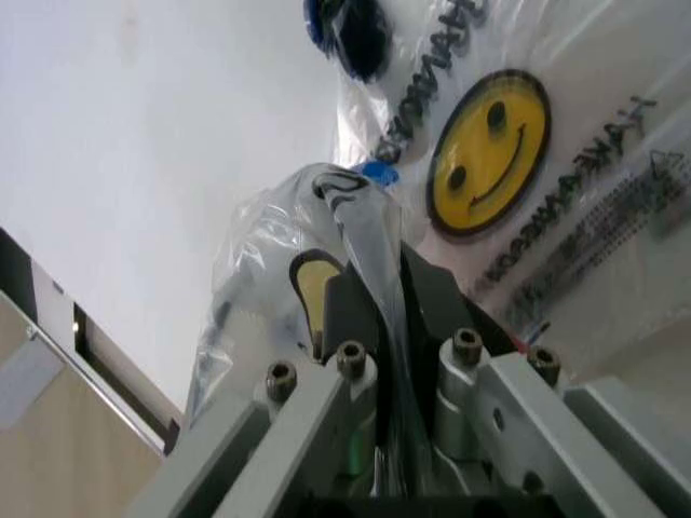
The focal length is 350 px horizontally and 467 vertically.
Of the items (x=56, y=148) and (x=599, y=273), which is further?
(x=56, y=148)

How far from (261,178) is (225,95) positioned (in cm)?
9.1

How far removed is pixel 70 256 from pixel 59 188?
13.4cm

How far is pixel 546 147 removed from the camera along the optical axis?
311 millimetres

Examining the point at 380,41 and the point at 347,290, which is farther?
the point at 380,41

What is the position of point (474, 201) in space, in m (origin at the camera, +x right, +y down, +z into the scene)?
(0.131, -0.046, 0.350)

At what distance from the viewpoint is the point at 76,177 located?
2.116ft

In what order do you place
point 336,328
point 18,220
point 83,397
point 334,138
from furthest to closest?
1. point 83,397
2. point 18,220
3. point 334,138
4. point 336,328

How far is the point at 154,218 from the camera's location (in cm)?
60.1

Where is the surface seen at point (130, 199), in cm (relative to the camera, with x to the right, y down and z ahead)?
(-37.3, -8.4, 60.7)

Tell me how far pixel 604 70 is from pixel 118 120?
62.3 centimetres

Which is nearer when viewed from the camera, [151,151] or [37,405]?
[151,151]

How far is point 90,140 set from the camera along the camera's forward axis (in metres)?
0.591

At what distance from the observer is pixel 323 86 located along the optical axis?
1.301 ft

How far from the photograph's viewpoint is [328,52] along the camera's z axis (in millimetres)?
351

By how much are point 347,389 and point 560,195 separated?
31.6 centimetres

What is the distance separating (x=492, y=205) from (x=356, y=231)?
264mm

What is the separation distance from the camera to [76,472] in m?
1.570

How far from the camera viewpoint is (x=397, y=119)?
1.154 feet

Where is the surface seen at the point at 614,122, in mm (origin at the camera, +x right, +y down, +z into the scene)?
(216, -84, 276)

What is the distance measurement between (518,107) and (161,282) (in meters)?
0.628

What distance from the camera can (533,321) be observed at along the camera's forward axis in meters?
0.366

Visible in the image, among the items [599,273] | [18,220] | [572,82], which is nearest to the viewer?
[572,82]
